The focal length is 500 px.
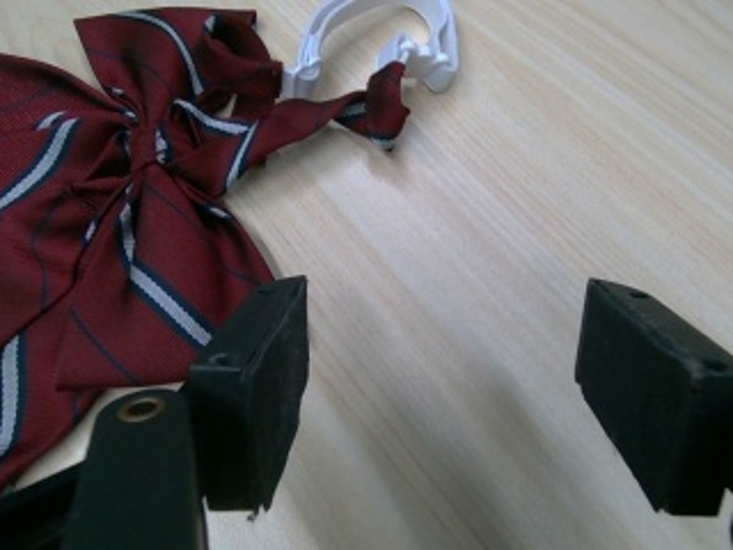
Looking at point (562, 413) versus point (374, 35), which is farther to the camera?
point (374, 35)

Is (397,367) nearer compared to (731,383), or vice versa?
(731,383)

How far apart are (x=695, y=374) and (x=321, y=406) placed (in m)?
0.087

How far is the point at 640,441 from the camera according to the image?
0.075m

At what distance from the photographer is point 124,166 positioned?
0.150 metres

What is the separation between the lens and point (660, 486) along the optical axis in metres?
0.069

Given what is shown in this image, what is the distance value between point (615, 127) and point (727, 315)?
66mm

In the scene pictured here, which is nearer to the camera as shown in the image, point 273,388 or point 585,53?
point 273,388

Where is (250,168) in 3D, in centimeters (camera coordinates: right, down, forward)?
(-3.5, -3.3, 15.5)

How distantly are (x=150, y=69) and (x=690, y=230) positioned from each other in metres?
0.167

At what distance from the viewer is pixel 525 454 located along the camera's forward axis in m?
0.120

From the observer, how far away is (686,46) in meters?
0.166

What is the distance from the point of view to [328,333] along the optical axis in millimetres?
135

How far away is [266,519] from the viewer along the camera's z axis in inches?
4.69

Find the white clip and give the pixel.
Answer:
(381, 35)

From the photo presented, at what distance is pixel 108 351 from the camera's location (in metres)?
0.129

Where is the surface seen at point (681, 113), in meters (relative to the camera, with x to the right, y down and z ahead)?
(0.103, -0.053, 0.156)

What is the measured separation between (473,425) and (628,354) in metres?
0.054
